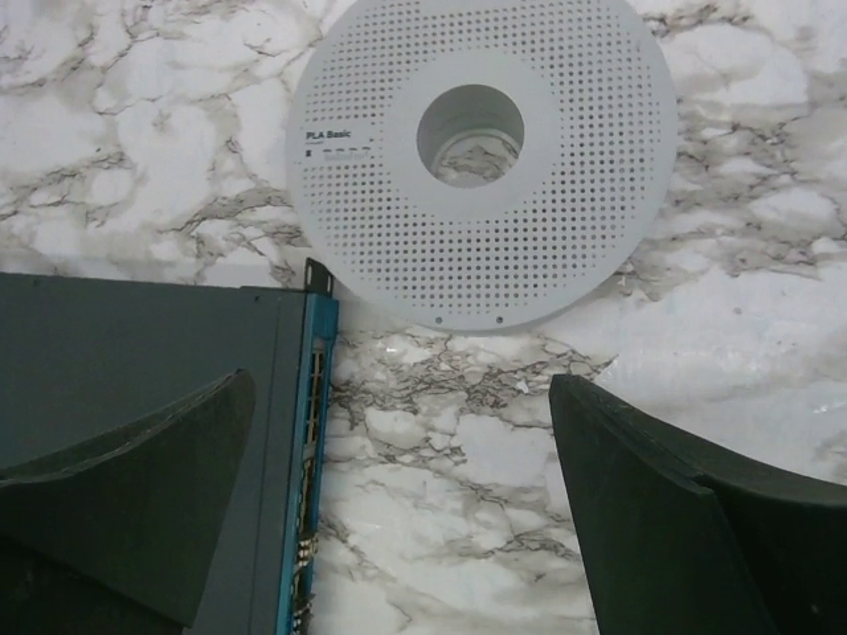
Prompt: Would lining up on the grey perforated spool at (565,80) mean heading right?
Response: Yes

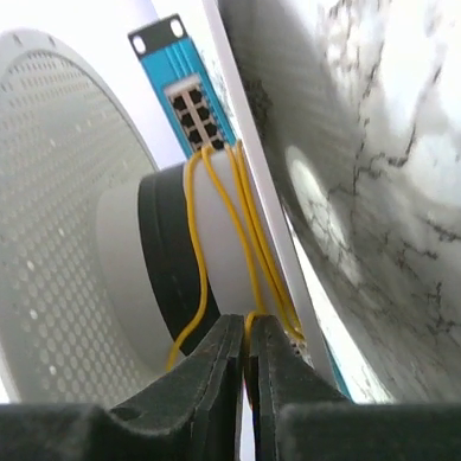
Prompt: Would lining up on the perforated flange at (47,140) mean heading right?
Response: No

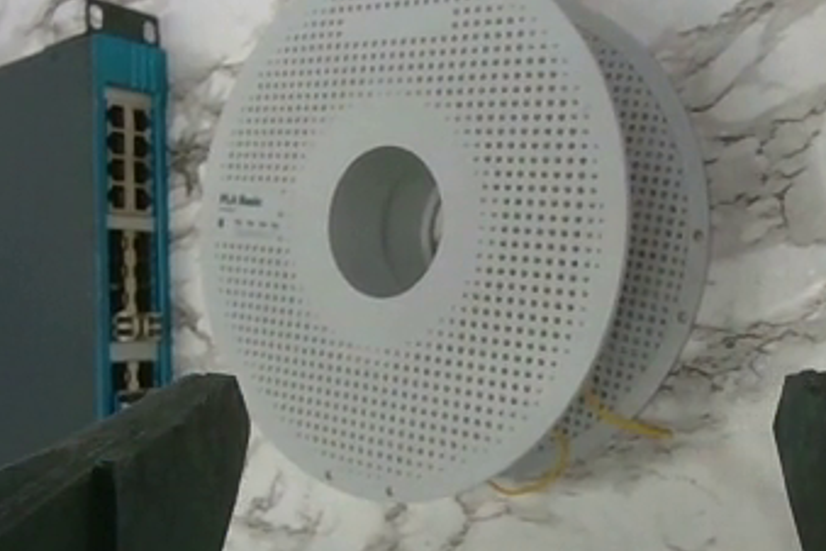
Prompt: Would lining up on the spool at (456,213) mean heading right?
Response: No

